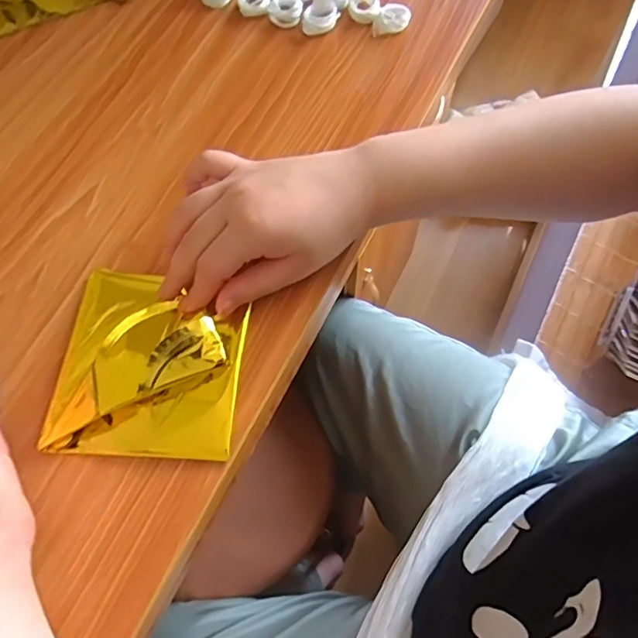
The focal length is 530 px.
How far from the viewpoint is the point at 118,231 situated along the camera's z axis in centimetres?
39.6

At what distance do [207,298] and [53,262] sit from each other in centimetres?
13.0

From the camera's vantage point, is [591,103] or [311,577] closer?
[591,103]

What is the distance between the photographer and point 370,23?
1.530 feet

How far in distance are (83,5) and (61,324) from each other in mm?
322

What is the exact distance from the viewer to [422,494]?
53.2 centimetres

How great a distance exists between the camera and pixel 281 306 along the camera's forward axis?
1.168ft

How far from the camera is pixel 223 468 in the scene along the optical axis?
1.065 ft

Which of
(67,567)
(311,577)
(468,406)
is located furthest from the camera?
(311,577)

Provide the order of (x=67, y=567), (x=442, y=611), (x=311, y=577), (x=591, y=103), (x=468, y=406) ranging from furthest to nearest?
(x=311, y=577)
(x=468, y=406)
(x=442, y=611)
(x=591, y=103)
(x=67, y=567)

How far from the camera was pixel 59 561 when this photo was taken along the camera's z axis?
298mm

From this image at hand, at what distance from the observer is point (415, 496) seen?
0.535 meters

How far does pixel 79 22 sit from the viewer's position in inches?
18.64

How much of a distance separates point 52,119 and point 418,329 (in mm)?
415

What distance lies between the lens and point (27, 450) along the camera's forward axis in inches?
12.73

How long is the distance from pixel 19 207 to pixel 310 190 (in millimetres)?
231

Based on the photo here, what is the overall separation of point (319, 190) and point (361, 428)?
31.8cm

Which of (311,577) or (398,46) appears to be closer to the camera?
(398,46)

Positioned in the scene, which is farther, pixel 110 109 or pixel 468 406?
pixel 468 406

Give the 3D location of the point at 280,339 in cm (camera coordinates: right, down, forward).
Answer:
(-2.6, 1.4, 35.5)

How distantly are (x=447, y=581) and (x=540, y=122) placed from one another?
358 millimetres

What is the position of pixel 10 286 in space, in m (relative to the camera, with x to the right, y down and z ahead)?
(-0.217, -0.023, 0.374)

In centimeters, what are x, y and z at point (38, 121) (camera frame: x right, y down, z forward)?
(-22.8, -16.1, 43.3)
